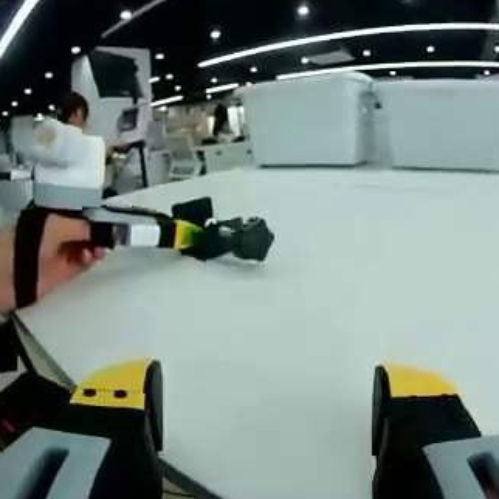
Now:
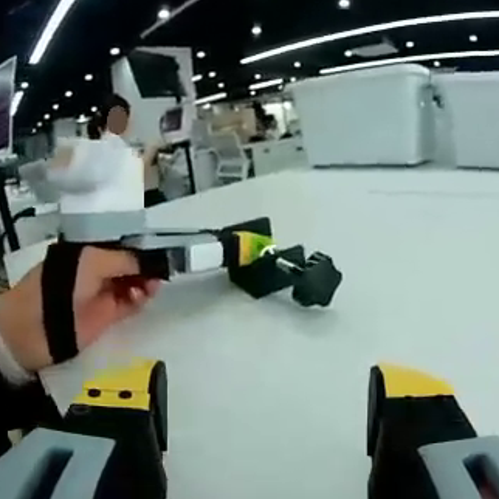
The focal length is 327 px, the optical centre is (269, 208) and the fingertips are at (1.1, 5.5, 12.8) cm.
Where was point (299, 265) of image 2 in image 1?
[239, 230]
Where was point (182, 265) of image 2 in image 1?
[123, 239]
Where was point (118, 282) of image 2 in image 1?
[72, 246]
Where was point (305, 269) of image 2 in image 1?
[243, 231]
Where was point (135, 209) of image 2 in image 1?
[96, 187]
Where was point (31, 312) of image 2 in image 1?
[5, 265]
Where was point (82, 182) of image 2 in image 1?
[55, 159]
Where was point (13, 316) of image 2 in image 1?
out of view
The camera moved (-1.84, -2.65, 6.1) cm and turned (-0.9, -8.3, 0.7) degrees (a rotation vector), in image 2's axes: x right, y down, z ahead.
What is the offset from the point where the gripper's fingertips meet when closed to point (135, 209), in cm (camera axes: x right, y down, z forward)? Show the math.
Match in image 1: (96, 187)
Lens distortion: too large to triangulate
Depth ≈ 21.6 cm
Right of the camera ≈ -9.4 cm
Down from the camera ≈ 0.1 cm
From the fingertips = (right, down, depth) - fingertips = (-9.4, 0.1, 21.6) - (1.1, 5.5, 12.8) = (-10.5, -5.4, 8.8) cm
Is that point where the fingertips would close? no
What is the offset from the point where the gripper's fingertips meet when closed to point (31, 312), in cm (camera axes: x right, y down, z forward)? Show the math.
Match in image 1: (5, 265)
Lens distortion: too large to triangulate
Depth ≈ 16.1 cm
Right of the camera ≈ -15.3 cm
Down from the camera ≈ 6.7 cm
From the fingertips = (right, down, depth) - fingertips = (-15.3, 6.7, 16.1) - (1.1, 5.5, 12.8) = (-16.4, 1.2, 3.3) cm
Is that point where the fingertips would close? no
